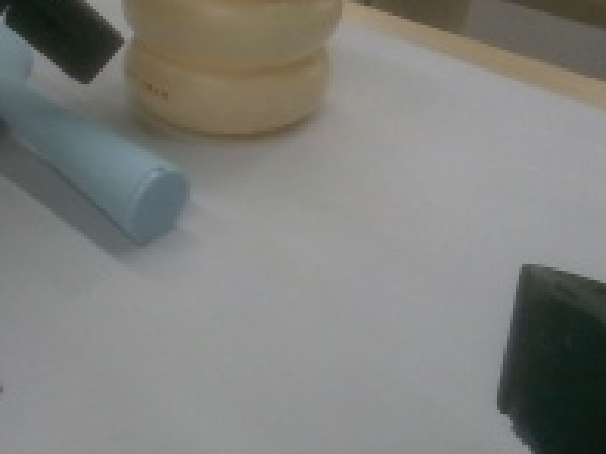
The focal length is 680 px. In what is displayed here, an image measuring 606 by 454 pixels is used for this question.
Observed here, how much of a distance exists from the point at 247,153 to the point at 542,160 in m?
0.142

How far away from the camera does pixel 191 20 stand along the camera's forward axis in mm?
288

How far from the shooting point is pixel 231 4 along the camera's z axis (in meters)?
0.287

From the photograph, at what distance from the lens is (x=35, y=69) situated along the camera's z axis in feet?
1.172

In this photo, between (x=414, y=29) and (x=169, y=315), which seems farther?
(x=414, y=29)

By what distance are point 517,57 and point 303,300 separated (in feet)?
1.122

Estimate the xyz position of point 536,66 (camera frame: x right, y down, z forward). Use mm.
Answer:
(156, -109, 501)

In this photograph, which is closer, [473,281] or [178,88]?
[473,281]

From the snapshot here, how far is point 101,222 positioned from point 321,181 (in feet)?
0.327

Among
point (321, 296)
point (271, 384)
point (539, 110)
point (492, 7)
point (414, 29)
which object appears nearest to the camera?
point (271, 384)

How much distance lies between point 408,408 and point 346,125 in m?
0.175

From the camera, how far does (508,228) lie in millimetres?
297

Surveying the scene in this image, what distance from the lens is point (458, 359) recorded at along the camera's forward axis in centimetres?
23.1

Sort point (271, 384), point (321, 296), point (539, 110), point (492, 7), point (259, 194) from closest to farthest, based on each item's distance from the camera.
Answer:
point (271, 384)
point (321, 296)
point (259, 194)
point (539, 110)
point (492, 7)

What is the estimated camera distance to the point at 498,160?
342mm

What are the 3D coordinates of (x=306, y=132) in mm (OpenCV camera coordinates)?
(0, -46, 339)

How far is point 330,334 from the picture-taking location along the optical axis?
231 millimetres

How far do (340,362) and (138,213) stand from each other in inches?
3.50

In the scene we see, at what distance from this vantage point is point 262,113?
31.9cm

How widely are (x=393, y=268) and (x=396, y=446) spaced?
0.080 metres

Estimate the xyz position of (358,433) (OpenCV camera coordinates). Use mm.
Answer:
(16, 60, 200)

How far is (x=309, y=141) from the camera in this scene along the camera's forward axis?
0.332m

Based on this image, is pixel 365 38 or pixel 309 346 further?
pixel 365 38
